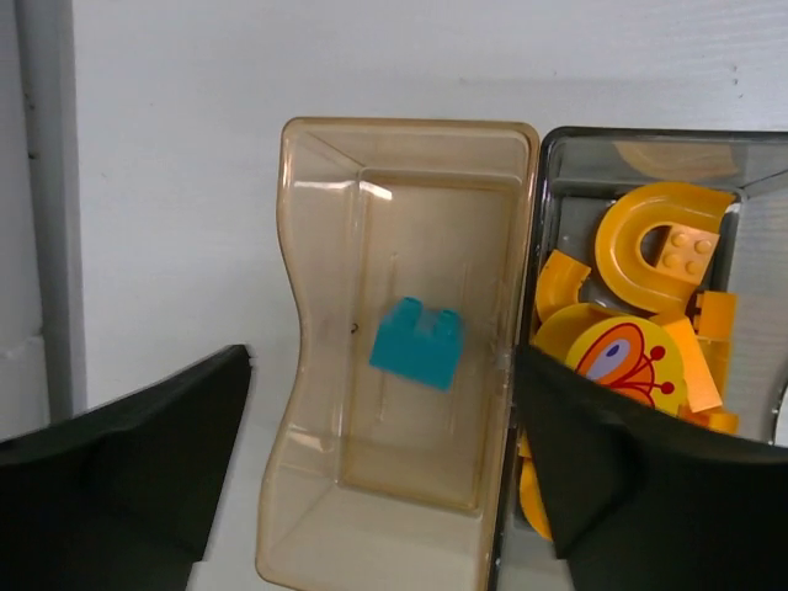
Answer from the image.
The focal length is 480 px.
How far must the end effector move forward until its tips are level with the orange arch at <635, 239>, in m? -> Around 0.049 meters forward.
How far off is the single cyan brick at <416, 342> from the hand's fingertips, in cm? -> That's about 4.1 centimeters.
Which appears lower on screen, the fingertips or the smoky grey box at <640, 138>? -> The fingertips are lower in the picture.
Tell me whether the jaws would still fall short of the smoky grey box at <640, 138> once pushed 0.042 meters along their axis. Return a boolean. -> false
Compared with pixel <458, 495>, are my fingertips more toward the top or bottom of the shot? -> The fingertips are nearer the top of the shot than pixel <458, 495>.
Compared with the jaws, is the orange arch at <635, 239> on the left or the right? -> My answer: right.
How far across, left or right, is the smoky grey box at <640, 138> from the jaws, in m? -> Maybe 0.070 meters to the right.
